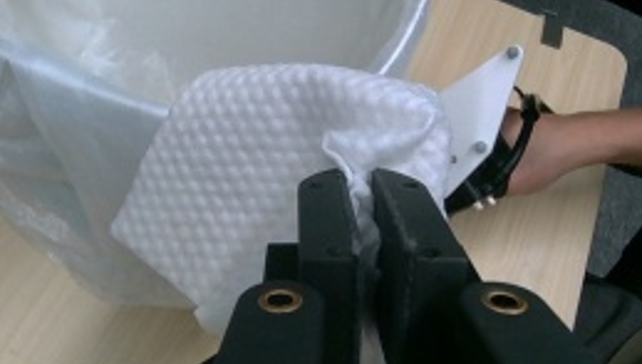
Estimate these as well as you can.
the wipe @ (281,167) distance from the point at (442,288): 0.08 m.
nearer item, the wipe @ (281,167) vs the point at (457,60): The wipe @ (281,167).
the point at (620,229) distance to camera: 1.22 m.
